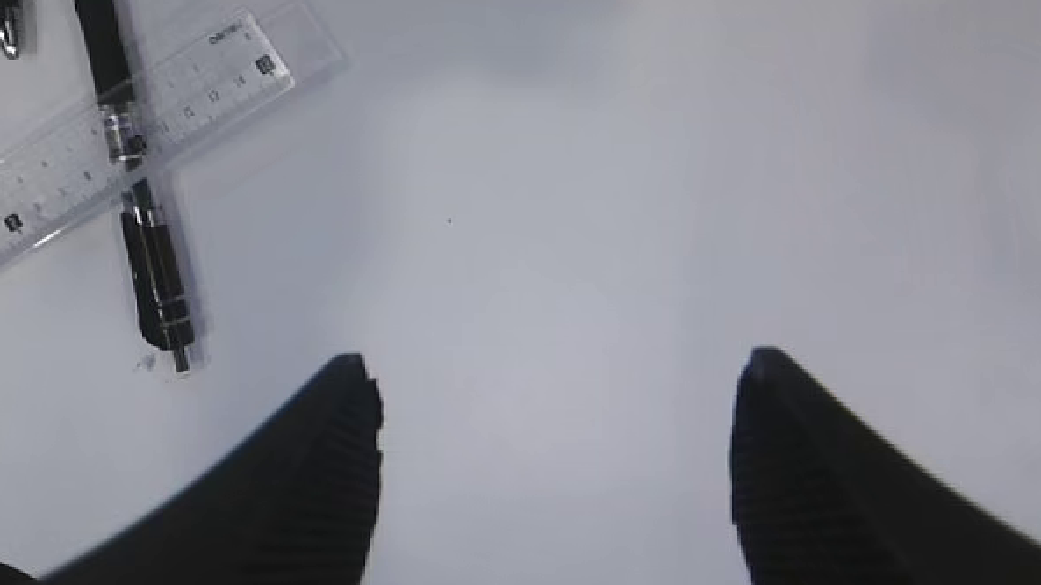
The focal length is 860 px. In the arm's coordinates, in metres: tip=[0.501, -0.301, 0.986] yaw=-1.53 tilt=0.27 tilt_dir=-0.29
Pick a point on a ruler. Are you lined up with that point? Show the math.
Ruler: pixel (55, 180)
Going straight down, the gripper lands at: (493, 172)
Gap right in the image ≈ -0.145 m
Gap up in the image ≈ 0.001 m
Image right, in the arm's axes = (cos(yaw), sin(yaw)) = (cos(-1.53), sin(-1.53)) = (0.041, -0.999)
Image up, in the arm's axes = (-sin(yaw), cos(yaw)) = (0.999, 0.041)
Move = gap right × image right + gap up × image up = -0.145 × (0.041, -0.999) + 0.001 × (0.999, 0.041) = (-0.005, 0.145) m
Goal = tip + move = (0.501, -0.301) + (-0.005, 0.145) = (0.496, -0.156) m
Length of the move = √((-0.005)² + 0.145²) = 0.145 m
Lined up (within 0.02 m)? 0.145 ≥ 0.02, so no
